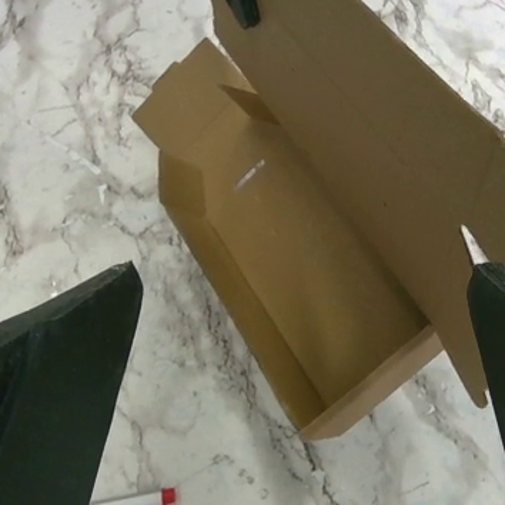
[request] Which is it in the photo: is the red-capped marker at pixel [160, 498] to the left or to the right of the box at pixel [391, 167]?
[reply] left
[request] Moving the box at pixel [391, 167] so it sits at the red-capped marker at pixel [160, 498]: farther from the camera, or closer to the camera?
[reply] farther
[request] Moving the box at pixel [391, 167] toward the red-capped marker at pixel [160, 498]: up or down, as seen in the picture?
[reply] down
